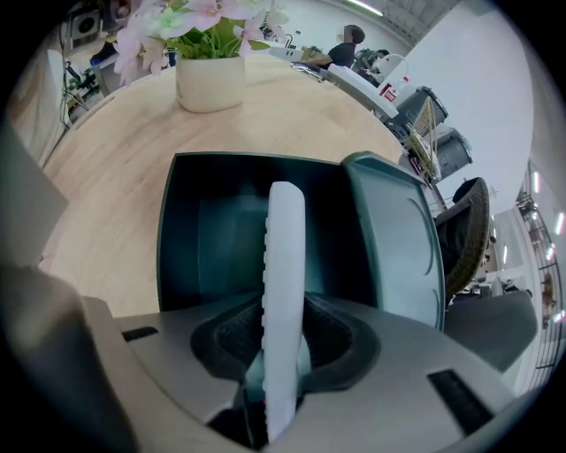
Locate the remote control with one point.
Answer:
(285, 292)

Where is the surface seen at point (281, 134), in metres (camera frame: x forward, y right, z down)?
(0.181, -0.007, -0.141)

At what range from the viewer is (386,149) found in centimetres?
30.4

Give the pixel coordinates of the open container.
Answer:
[203, 248]

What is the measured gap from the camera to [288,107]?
0.209 m

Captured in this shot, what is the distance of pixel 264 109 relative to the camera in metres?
0.188

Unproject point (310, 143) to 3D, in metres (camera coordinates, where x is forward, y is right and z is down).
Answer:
(0.194, 0.040, -0.134)

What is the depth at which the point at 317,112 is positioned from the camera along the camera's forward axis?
23.5cm

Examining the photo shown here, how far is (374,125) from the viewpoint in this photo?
337mm

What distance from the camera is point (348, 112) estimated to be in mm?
292

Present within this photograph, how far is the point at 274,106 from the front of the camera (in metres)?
0.198

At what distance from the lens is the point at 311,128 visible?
0.208 metres
